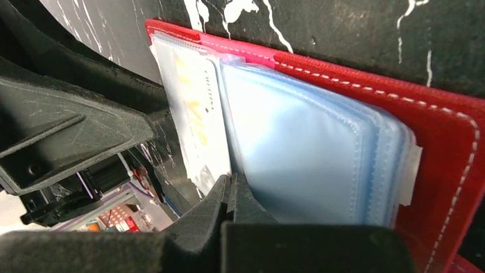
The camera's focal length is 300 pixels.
With respect to the gripper tips, the lateral displacement of the red card holder at pixel (459,123) is 4.8 cm right.
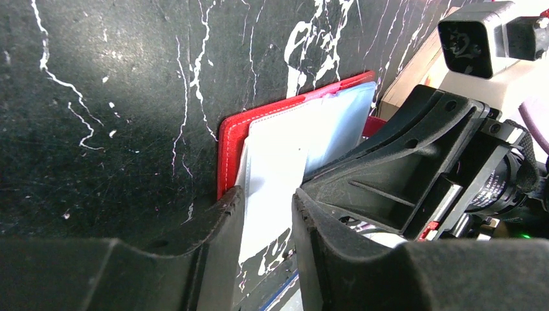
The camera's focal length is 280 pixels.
With respect to the gripper tips, the lateral displacement of the red cover at pixel (235,126) is 1.3 cm left.
